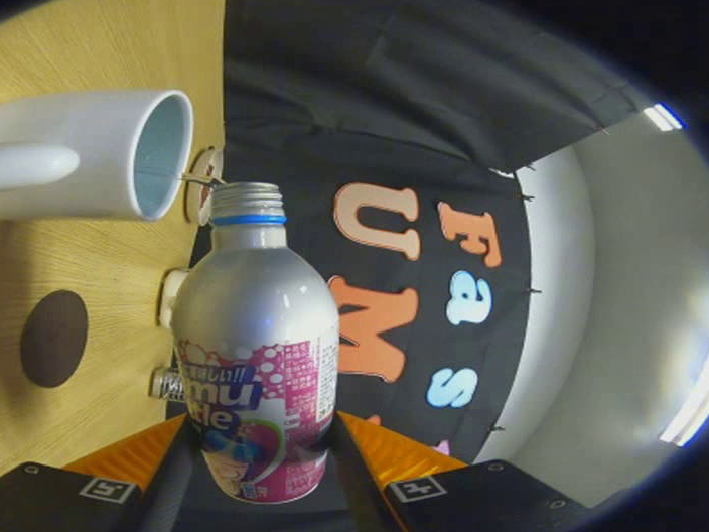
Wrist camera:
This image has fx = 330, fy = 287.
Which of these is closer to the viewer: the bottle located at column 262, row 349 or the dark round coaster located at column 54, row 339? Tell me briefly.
The bottle is closer.
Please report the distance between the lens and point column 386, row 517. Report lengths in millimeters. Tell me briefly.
Approximately 65 millimetres.
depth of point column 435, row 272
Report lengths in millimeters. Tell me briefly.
It's roughly 958 millimetres from the lens.
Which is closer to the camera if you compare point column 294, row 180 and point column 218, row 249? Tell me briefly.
Point column 218, row 249, it seems.
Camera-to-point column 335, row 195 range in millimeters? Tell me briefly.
Roughly 893 millimetres.
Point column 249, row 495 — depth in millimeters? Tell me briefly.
Point column 249, row 495 sits about 105 millimetres away.
